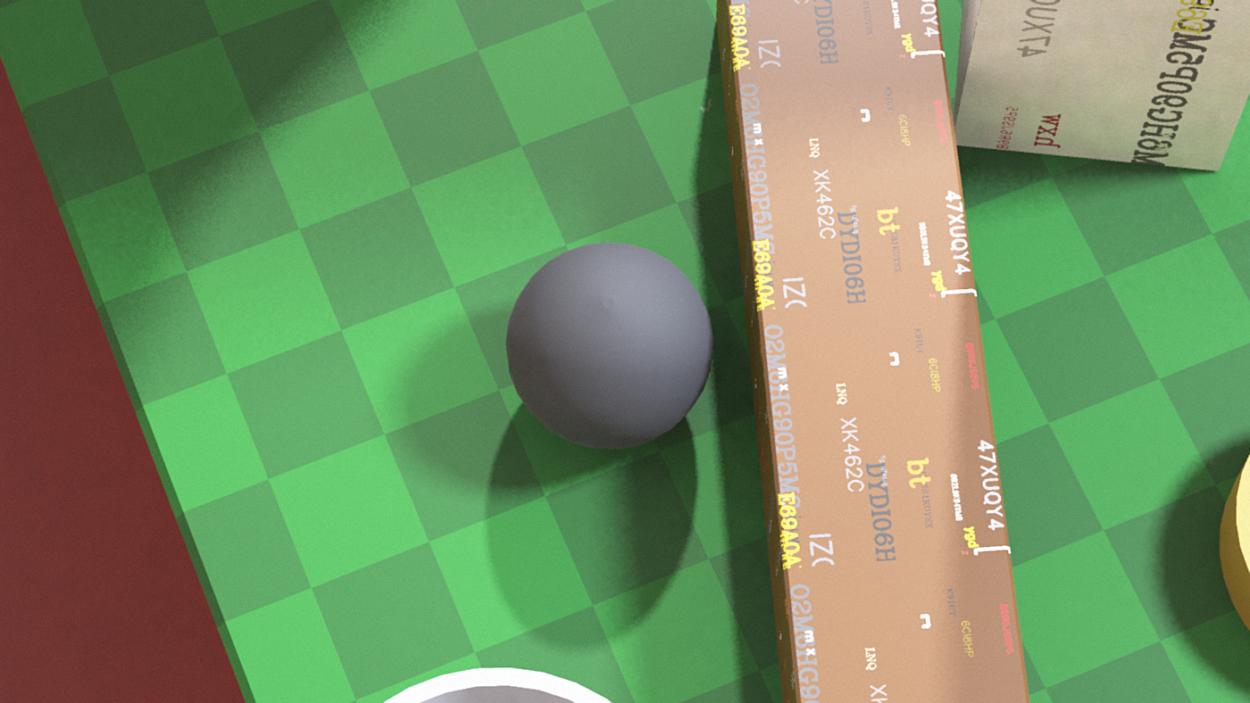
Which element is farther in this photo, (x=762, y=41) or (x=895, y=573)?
(x=762, y=41)

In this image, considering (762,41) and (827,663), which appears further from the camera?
(762,41)

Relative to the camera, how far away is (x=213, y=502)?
2.012 ft

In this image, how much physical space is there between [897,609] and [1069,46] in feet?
0.408

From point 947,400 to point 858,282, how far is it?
0.101 feet

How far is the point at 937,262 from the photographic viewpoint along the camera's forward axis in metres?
0.591

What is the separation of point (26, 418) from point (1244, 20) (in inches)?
35.78

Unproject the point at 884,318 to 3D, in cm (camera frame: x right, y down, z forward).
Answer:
(5.2, -0.7, 58.7)

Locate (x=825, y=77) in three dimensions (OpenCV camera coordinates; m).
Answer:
(0.042, -0.057, 0.608)

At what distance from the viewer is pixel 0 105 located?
1454mm

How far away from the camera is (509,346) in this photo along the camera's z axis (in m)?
0.598

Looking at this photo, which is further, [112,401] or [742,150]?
[112,401]

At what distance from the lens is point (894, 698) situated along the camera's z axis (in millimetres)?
556

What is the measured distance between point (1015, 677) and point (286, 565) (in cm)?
15.5

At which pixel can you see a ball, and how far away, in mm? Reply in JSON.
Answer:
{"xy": [609, 345], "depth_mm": 582}

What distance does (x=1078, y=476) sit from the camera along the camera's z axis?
614mm

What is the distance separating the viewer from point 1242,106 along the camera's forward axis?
2.013 ft

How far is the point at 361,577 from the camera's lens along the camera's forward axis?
606mm
